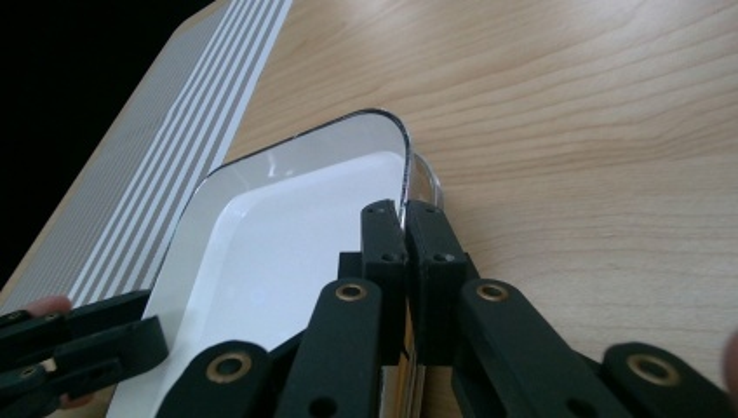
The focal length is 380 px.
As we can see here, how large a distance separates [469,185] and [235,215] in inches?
5.31

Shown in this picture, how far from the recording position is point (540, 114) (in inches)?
6.32

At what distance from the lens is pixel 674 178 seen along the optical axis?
12.0 centimetres

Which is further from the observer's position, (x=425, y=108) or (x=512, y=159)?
(x=425, y=108)

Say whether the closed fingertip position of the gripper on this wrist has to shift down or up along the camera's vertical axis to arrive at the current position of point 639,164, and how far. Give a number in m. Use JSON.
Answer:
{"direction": "up", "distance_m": 0.022}

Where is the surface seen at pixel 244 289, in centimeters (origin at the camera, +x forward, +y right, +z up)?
(19.0, -6.2, -4.1)

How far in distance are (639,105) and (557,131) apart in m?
0.028

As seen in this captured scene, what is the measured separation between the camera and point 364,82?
24.5cm

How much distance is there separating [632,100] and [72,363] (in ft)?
0.815

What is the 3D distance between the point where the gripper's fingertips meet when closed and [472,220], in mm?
52

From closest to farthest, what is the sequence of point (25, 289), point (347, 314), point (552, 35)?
point (347, 314), point (552, 35), point (25, 289)

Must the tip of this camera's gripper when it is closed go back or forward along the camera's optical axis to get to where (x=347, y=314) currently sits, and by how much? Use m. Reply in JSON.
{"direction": "back", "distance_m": 0.048}

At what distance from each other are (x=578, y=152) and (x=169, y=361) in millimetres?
208

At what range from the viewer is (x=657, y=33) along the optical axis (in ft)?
0.493

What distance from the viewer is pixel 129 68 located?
648 millimetres

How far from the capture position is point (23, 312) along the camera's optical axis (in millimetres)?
192

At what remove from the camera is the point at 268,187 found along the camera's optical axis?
215mm

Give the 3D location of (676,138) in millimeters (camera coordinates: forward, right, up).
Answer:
(127, 104, 24)

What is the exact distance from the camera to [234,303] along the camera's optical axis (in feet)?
0.622

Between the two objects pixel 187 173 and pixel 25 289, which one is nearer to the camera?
pixel 187 173

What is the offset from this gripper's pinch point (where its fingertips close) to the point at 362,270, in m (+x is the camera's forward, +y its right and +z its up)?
(-0.035, -0.010, -0.006)

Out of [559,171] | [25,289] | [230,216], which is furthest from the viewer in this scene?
[25,289]

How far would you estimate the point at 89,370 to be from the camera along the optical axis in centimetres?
16.1

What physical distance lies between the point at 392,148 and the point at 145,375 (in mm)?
160

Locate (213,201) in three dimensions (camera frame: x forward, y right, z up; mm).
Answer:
(218, -89, 4)

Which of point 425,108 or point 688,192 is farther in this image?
point 425,108

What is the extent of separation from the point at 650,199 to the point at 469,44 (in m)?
0.129
